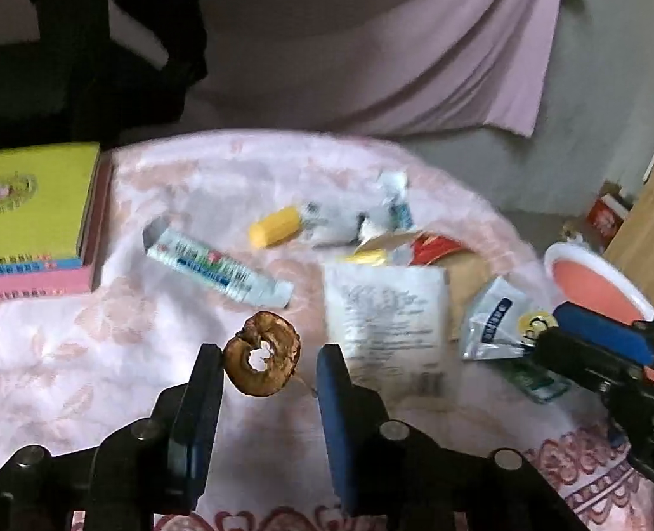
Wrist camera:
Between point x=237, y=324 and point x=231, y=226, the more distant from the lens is point x=231, y=226.
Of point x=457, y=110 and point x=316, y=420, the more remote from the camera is point x=457, y=110.
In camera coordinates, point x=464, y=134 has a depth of 133.7 centimetres.
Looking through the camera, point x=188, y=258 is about 18.3 centimetres away.
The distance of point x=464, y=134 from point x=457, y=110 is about 15.8 centimetres.
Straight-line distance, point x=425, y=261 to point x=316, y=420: 9.2 centimetres.
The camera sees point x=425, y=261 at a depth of 18.7 centimetres.
